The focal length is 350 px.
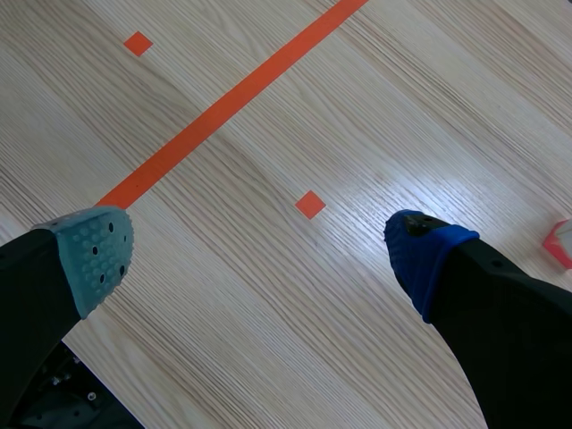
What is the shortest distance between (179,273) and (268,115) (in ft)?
0.523

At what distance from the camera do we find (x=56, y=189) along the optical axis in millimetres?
282

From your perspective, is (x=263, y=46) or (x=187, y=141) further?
(x=263, y=46)

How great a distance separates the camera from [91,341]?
259 mm

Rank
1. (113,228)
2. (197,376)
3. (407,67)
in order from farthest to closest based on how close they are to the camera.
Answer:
(407,67) → (197,376) → (113,228)

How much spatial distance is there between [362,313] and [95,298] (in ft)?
0.752

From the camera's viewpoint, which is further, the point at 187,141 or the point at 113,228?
the point at 187,141

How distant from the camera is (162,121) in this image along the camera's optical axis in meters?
0.308

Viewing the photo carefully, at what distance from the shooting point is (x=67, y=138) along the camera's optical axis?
0.963ft

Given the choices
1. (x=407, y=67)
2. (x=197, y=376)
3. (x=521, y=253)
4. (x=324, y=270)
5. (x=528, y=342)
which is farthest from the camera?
(x=407, y=67)

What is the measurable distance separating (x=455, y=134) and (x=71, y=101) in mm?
356

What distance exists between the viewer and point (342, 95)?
336 millimetres

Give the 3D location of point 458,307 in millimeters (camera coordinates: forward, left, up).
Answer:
(88, -43, -24)

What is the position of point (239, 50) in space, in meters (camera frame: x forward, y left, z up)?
(0.334, 0.049, 0.156)

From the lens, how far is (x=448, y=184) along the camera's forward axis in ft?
1.071

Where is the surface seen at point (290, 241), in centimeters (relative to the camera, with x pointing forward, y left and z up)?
(29.6, 0.1, -2.4)

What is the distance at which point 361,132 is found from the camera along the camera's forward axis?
32.9 centimetres

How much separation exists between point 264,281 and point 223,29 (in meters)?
0.245

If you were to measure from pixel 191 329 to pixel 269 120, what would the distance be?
191 millimetres

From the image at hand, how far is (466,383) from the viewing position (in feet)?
0.932

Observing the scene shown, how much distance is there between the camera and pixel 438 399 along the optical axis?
0.915 feet

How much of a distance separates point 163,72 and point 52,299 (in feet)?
0.938
